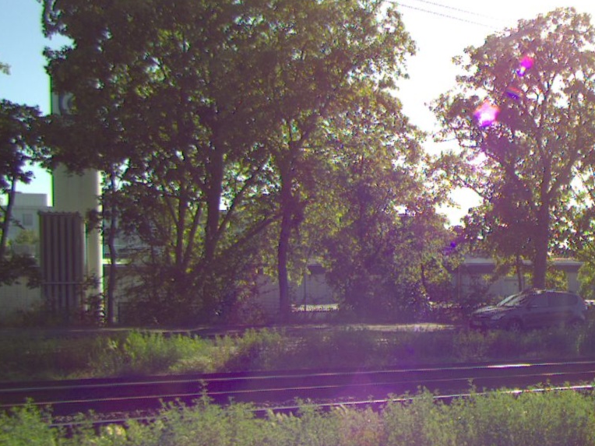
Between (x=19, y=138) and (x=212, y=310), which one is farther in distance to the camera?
(x=212, y=310)

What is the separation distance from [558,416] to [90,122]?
21434 millimetres

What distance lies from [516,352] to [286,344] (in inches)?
177

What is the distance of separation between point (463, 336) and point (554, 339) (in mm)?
2481

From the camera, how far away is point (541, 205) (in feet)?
104

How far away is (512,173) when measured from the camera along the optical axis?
32563 millimetres

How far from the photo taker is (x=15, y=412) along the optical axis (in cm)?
812

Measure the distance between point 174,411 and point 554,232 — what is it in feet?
98.0

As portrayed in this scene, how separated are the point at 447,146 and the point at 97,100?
15.1m

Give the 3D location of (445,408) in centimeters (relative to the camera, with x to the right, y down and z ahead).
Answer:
(108, 131, 549)

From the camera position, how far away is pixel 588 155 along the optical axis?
35645 millimetres

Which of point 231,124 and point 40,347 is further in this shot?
point 231,124

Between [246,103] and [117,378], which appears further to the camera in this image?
[246,103]

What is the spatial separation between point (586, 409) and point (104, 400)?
5.23 metres

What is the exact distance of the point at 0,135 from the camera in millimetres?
25110

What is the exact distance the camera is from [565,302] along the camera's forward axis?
2477cm

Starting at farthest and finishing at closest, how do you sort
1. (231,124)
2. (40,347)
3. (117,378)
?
(231,124), (40,347), (117,378)

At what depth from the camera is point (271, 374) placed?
11720 mm

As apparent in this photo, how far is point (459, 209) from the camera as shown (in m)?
38.2

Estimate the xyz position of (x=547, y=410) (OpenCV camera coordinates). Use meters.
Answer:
(1.89, 1.37, 5.55)

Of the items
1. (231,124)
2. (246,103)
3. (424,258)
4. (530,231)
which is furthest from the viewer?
(424,258)

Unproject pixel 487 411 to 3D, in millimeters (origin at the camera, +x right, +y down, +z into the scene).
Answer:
(1421, 1351, 5522)

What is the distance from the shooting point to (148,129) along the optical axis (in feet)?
90.1
